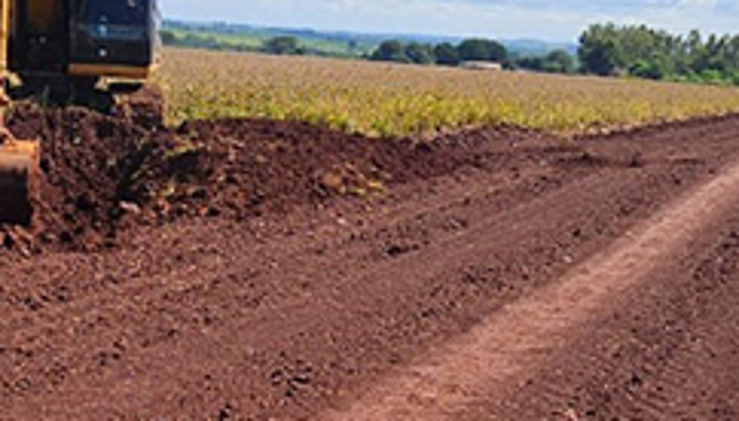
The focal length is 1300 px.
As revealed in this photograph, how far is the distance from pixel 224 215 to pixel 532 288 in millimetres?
4049

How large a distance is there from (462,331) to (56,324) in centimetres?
272

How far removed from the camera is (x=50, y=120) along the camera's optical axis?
52.7 ft

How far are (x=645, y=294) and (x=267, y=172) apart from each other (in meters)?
5.83

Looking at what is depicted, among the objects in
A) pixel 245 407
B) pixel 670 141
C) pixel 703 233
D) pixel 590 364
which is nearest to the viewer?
pixel 245 407

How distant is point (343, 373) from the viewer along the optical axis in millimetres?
7564

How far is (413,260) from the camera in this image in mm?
11486

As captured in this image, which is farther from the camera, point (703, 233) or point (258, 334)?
point (703, 233)

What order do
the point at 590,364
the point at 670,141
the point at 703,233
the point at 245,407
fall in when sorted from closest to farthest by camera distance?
the point at 245,407, the point at 590,364, the point at 703,233, the point at 670,141

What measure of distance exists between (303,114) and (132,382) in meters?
16.1

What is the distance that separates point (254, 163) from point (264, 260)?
177 inches

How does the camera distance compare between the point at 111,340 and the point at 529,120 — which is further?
the point at 529,120

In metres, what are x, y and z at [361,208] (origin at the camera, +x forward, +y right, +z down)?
(14.87, -0.09, -0.02)

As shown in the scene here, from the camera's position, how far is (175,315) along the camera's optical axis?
28.3 ft

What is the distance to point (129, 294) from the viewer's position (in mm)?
9203

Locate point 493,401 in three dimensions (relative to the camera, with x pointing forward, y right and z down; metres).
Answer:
(7.25, 0.68, 1.06)

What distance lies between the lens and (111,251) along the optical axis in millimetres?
11048

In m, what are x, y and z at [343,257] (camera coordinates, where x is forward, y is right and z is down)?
(11.45, -0.23, 0.42)

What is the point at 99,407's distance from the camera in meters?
6.46

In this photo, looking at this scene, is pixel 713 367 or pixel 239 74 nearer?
pixel 713 367

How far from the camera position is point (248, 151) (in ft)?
51.7

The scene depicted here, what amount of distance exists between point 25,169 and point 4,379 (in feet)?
14.8

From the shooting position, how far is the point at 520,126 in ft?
102
